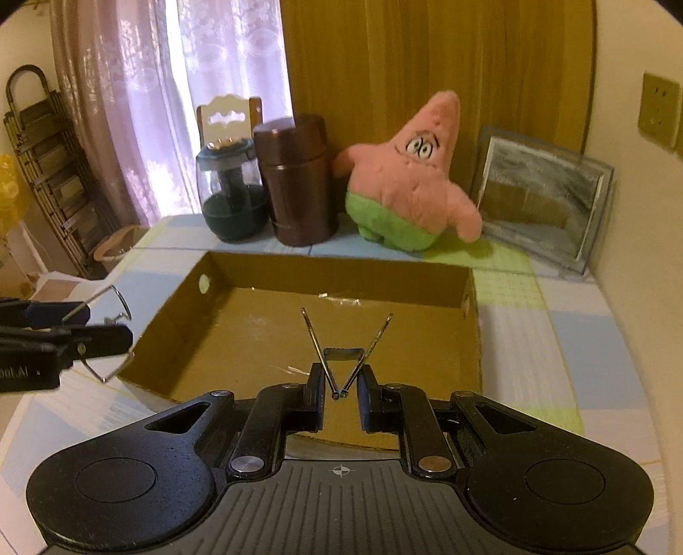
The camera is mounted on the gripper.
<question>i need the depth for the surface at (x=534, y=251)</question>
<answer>About 431 mm.</answer>
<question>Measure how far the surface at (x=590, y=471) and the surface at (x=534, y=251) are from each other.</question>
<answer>About 472 mm.</answer>
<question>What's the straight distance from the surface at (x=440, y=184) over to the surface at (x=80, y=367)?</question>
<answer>About 570 mm.</answer>
